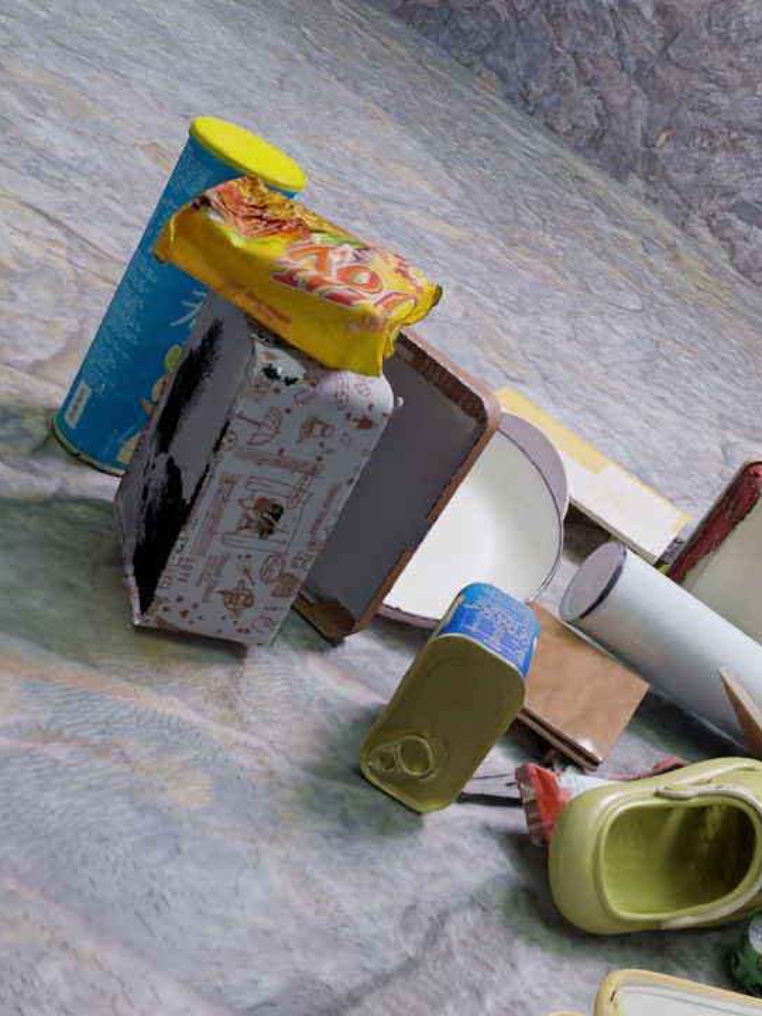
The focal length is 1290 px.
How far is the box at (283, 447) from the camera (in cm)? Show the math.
Opposite edges: (405, 329), (251, 644)
Physical size parallel to the image plane ≈ 19.7 cm
Size in the image = √((405 − 251)² + (644 − 329)²) = 351 px
Distance = focal length × physical size ÷ size in the image = 1290 × 19.7 ÷ 351 = 72.4 cm
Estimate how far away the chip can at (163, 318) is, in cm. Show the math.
Opposite edges: (258, 135), (61, 445)
Physical size parallel to the image plane ≈ 21.9 cm
Size in the image = √((258 − 61)² + (445 − 135)²) = 367 px
Distance = focal length × physical size ÷ size in the image = 1290 × 21.9 ÷ 367 = 77.0 cm
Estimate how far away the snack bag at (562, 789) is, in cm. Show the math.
Opposite edges: (536, 845), (636, 774)
Physical size parallel to the image plane ≈ 6.8 cm
Size in the image = √((636 − 536)² + (845 − 774)²) = 123 px
Distance = focal length × physical size ÷ size in the image = 1290 × 6.8 ÷ 123 = 71.3 cm
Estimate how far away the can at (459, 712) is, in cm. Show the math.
Opposite edges: (523, 602), (394, 799)
Physical size parallel to the image plane ≈ 12.6 cm
Size in the image = √((523 − 394)² + (799 − 602)²) = 235 px
Distance = focal length × physical size ÷ size in the image = 1290 × 12.6 ÷ 235 = 69.2 cm
